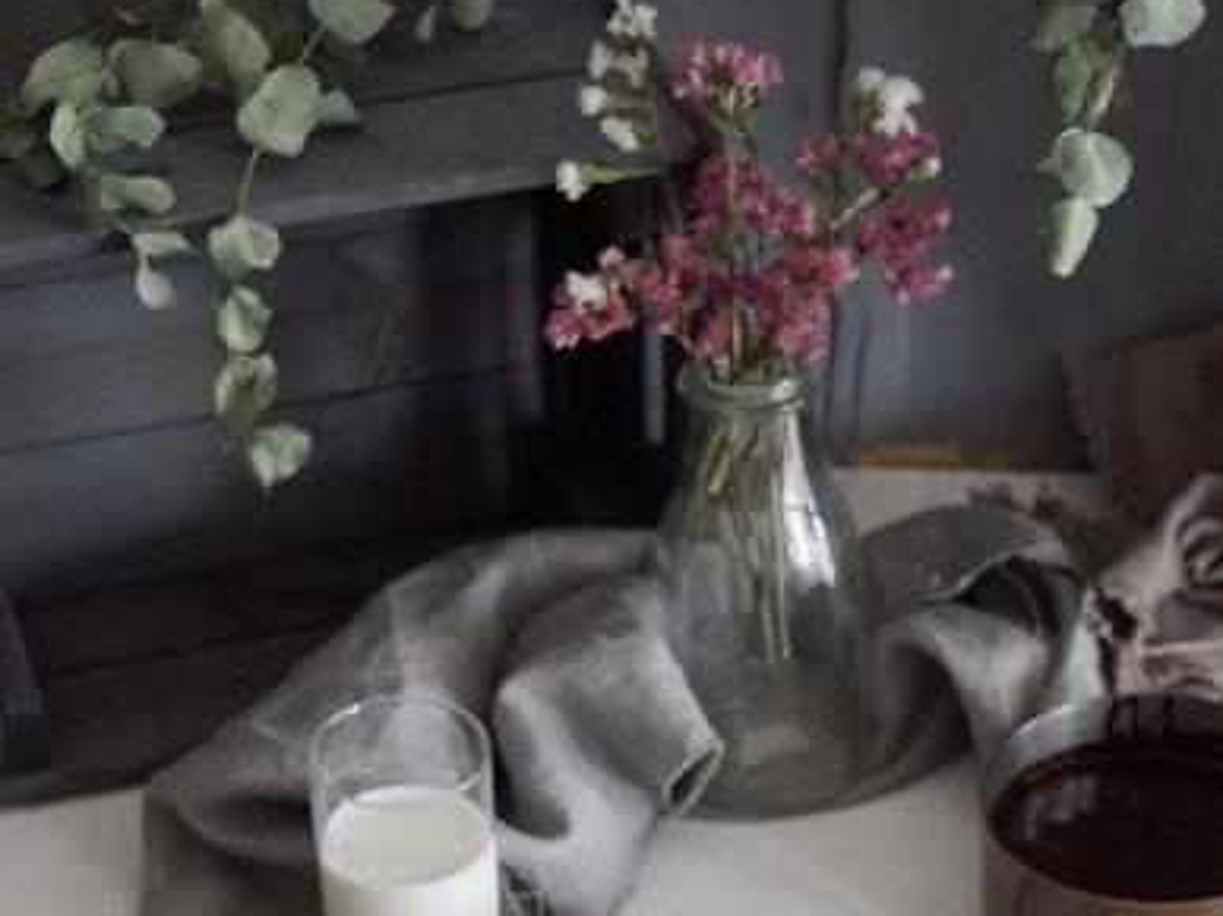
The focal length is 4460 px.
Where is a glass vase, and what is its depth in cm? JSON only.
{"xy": [766, 595], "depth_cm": 173.4}
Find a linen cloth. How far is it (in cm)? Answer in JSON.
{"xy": [579, 724], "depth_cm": 174.1}
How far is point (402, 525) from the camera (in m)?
1.893
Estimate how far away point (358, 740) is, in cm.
168.5
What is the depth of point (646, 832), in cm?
173.9
